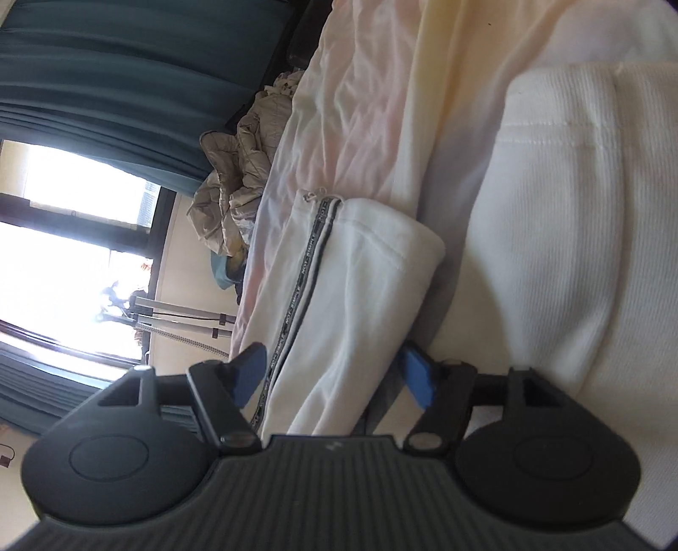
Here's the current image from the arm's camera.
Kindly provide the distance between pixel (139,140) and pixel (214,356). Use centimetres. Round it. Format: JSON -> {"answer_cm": 118}
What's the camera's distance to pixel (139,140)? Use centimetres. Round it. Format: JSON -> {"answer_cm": 114}
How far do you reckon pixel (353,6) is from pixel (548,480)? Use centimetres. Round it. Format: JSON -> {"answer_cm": 51}
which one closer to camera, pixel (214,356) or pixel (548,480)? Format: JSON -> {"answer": "pixel (548,480)"}
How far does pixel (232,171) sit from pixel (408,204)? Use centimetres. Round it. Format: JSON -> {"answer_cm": 97}
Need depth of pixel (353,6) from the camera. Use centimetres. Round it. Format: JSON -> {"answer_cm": 33}
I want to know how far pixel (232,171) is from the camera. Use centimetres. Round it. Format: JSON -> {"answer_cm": 101}
